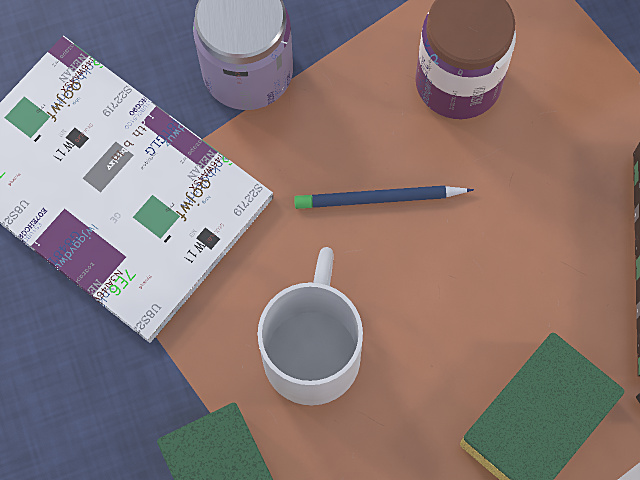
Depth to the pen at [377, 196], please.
1.031 meters
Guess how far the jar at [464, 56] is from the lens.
0.962 meters
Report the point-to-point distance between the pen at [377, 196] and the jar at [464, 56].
0.135 meters
